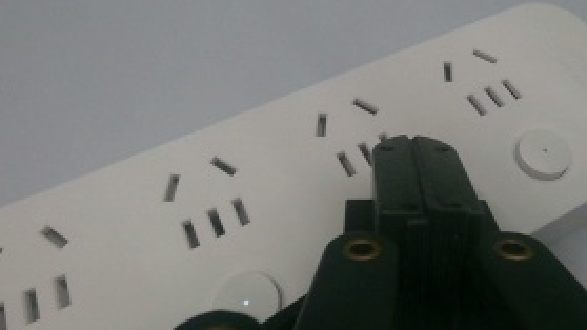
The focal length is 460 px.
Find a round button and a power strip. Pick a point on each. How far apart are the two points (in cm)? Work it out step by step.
Round button: at (543, 154), depth ≈ 12.3 cm
Power strip: at (190, 232), depth ≈ 11.2 cm
Difference across the image ≈ 9.3 cm
Depth difference = 12.3 - 11.2 = 1.1 cm
Total distance = √(difference across the image² + depth difference²) = √(9.3² + 1.1²) = 9.4 cm
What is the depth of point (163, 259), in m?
0.11
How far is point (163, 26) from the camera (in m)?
0.19
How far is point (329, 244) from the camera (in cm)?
7.1
